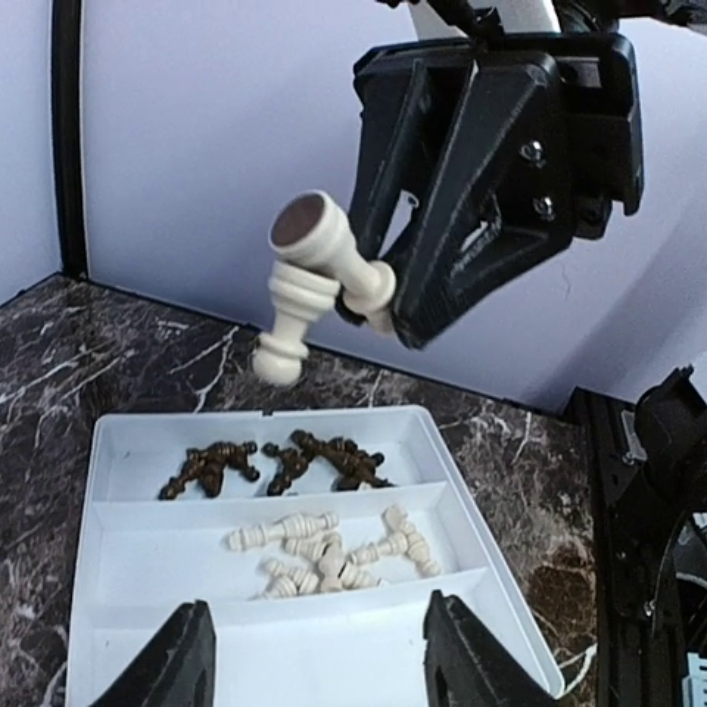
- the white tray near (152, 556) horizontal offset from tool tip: left: 11 cm
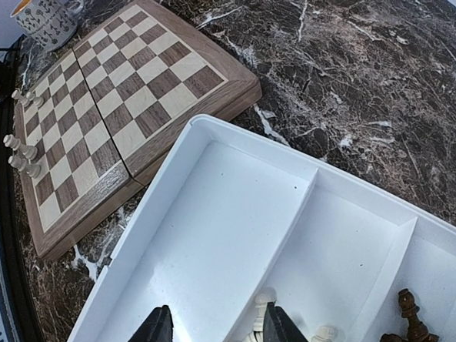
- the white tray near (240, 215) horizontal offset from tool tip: right: 2 cm
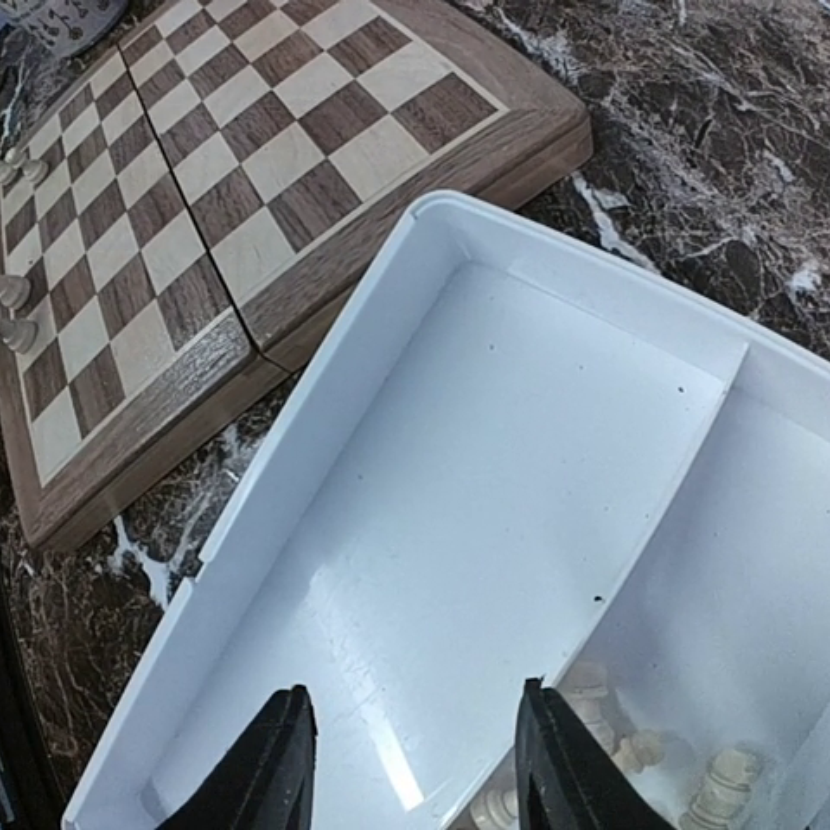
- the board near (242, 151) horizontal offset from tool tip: left: 7 cm
